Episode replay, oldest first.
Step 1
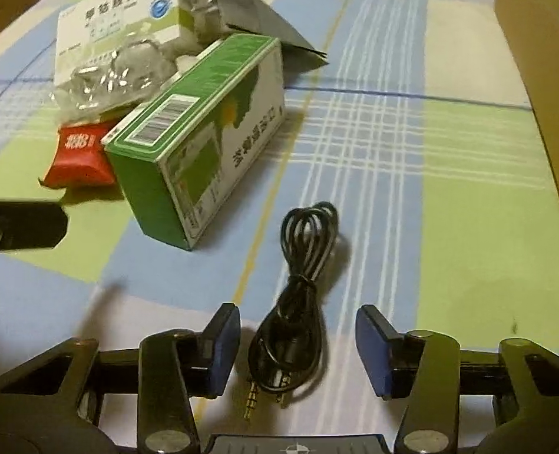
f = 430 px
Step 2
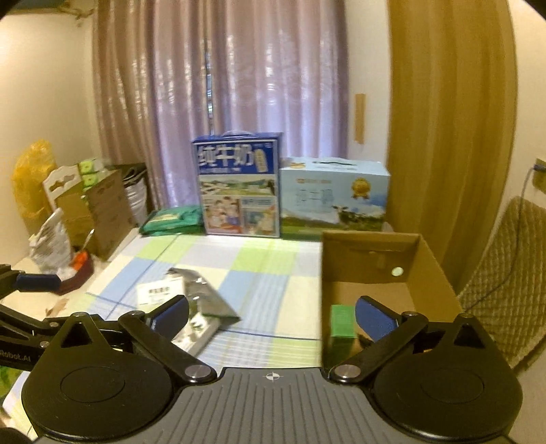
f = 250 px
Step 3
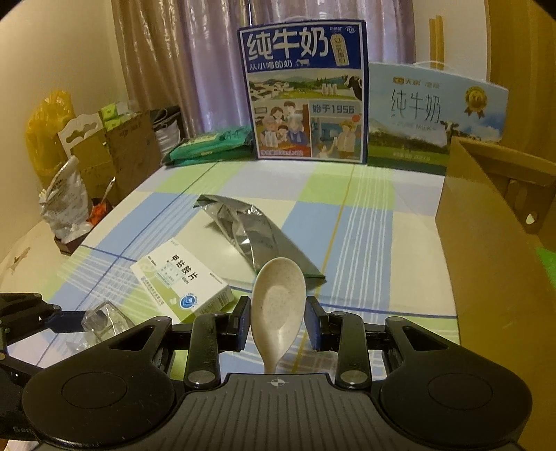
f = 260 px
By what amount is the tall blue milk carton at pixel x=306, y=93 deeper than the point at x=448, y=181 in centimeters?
The camera's distance to the tall blue milk carton at pixel x=306, y=93 is greater than its distance to the point at x=448, y=181 by 14.2 centimetres.
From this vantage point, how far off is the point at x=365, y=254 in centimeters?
The camera is separated from the point at x=365, y=254 by 29.4 centimetres.
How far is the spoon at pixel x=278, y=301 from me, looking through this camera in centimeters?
The spoon at pixel x=278, y=301 appears at a camera distance of 15.2 centimetres.
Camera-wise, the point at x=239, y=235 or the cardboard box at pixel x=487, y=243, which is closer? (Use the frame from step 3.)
Of the point at x=239, y=235 and the cardboard box at pixel x=487, y=243, nearest the camera position is the cardboard box at pixel x=487, y=243.
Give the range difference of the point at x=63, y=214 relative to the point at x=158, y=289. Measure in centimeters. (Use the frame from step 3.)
The range offset of the point at x=63, y=214 beyond the point at x=158, y=289 is 57.6 centimetres.
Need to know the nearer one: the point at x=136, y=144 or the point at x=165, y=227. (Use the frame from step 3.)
In the depth comparison of the point at x=136, y=144 and the point at x=165, y=227, the closer one is the point at x=165, y=227.
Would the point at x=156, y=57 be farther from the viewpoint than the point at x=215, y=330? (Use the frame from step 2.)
Yes
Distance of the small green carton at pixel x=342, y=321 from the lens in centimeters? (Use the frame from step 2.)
The estimated depth of the small green carton at pixel x=342, y=321 from the camera is 31.1 centimetres.
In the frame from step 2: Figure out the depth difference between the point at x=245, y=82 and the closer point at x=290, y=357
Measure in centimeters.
The front-to-back separation from the point at x=290, y=357 back to the point at x=245, y=82 is 93.0 centimetres.
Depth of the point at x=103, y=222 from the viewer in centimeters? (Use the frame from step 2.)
The distance between the lens and the point at x=103, y=222 is 114.8 centimetres.
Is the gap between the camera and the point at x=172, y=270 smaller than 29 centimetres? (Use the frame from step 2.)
No
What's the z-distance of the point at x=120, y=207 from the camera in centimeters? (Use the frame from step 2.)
The camera depth at the point at x=120, y=207 is 133.2 centimetres.
